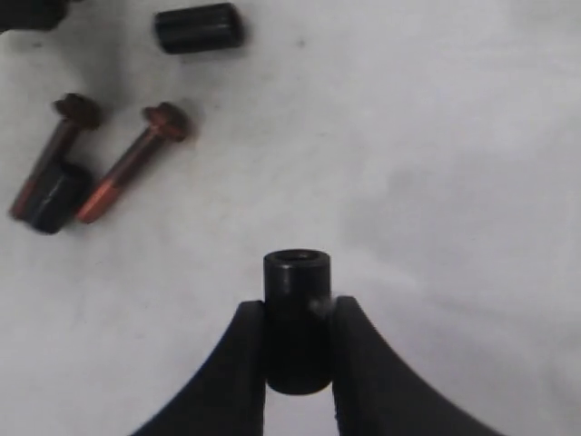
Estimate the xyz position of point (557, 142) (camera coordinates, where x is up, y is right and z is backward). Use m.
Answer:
(0.020, 0.096, -0.163)

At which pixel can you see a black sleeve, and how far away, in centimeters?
(298, 312), 10.6 centimeters

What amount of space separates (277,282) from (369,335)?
25mm

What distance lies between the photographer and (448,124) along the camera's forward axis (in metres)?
0.172

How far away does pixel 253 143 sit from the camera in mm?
191

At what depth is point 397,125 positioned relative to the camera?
176 mm

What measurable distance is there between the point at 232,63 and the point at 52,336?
0.514 ft

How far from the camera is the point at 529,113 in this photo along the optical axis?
0.165 meters

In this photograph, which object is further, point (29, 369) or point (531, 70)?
point (29, 369)

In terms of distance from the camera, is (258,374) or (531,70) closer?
(258,374)

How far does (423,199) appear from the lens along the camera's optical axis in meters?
0.175

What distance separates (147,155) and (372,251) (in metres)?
0.104

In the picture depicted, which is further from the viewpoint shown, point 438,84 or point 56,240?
point 56,240

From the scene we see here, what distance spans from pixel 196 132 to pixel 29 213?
0.276 feet

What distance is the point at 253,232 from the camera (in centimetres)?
19.2

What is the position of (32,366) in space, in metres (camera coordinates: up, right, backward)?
(-0.083, -0.129, -0.222)

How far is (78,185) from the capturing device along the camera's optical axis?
20.3cm

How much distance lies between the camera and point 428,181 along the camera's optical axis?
0.174m
